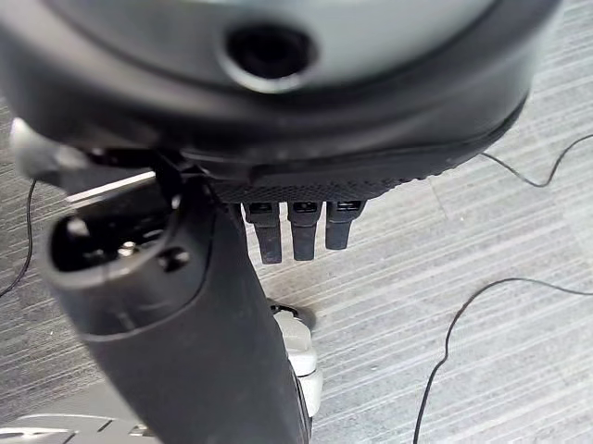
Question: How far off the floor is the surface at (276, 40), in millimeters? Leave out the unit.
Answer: 623

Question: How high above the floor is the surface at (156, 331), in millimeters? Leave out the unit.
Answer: 604

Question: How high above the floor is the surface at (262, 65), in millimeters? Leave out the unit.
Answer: 620

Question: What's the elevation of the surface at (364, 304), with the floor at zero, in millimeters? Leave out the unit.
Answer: 0

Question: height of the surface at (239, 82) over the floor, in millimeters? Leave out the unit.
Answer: 620

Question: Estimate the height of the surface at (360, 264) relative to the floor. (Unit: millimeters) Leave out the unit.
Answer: 0

